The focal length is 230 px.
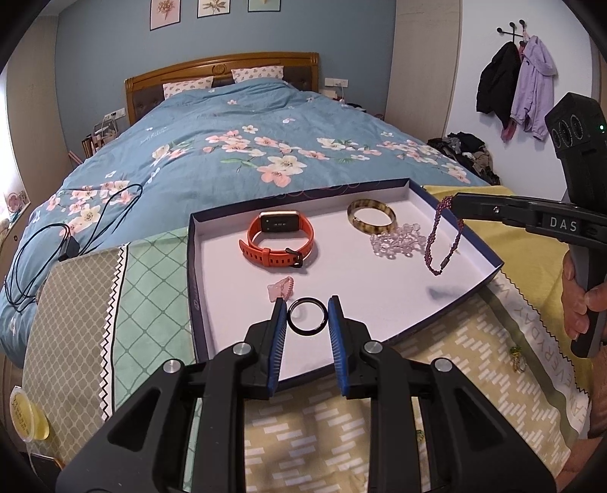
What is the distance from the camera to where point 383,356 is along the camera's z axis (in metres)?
0.07

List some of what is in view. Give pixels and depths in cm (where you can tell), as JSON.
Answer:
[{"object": "purple bead bracelet", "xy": [442, 235]}, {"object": "patterned cloth", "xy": [342, 429], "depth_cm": 11.5}, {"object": "black ring", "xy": [306, 316]}, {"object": "amber bangle", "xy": [372, 220]}, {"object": "yellow lid", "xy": [23, 417]}, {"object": "shallow tray", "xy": [197, 266], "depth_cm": 19.7}]

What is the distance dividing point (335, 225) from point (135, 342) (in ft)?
0.78

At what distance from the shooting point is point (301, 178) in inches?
18.89

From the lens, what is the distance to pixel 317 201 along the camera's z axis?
275 millimetres

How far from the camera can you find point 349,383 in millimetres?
66

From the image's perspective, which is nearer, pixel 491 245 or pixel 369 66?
pixel 491 245

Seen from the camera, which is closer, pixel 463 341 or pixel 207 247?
pixel 463 341

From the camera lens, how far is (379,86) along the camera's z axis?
80.62 inches

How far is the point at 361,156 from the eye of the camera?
26.26 inches

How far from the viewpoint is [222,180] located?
0.44 metres

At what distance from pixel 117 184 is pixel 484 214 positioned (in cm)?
89.6

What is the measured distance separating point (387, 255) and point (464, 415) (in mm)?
197

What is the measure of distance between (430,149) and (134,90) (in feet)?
7.54

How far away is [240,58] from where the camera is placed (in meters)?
1.48

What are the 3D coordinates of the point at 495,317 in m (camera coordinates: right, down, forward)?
(0.195, 0.076, 0.173)

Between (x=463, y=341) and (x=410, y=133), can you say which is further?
(x=410, y=133)

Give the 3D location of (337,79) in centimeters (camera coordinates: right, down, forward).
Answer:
(30.8, -165.8, 190.3)
